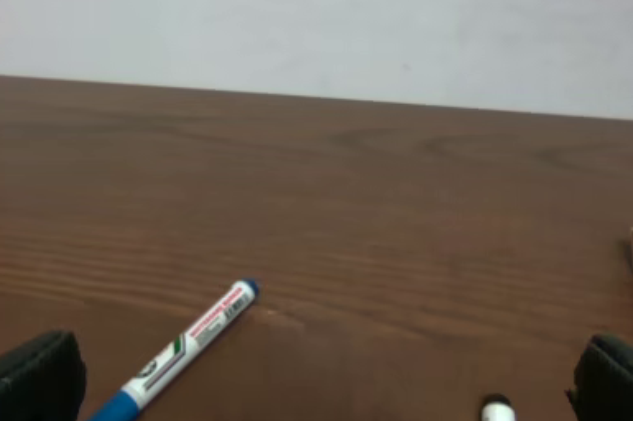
Aligning the TCP with the blue marker requires a shift to the left.
To bring the jaws onto the blue marker vertically in the wrist view, the gripper should travel 14.3cm down.
The gripper's remaining advance to be level with the blue marker is 12.3cm.
